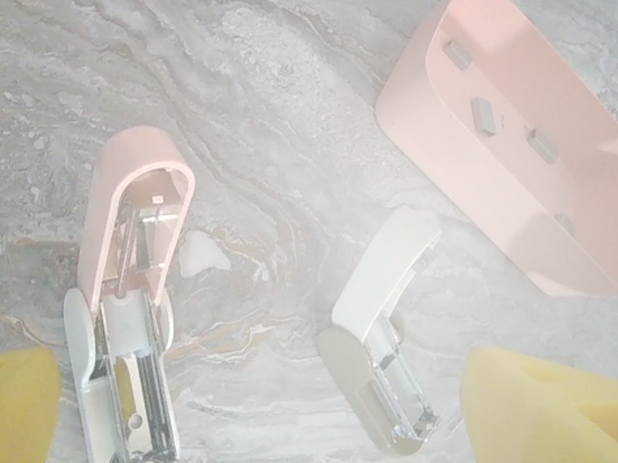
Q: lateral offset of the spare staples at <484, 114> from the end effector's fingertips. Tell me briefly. 0.144 meters right to line up with the spare staples at <484, 114>.
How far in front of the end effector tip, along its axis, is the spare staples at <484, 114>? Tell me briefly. About 0.246 meters.
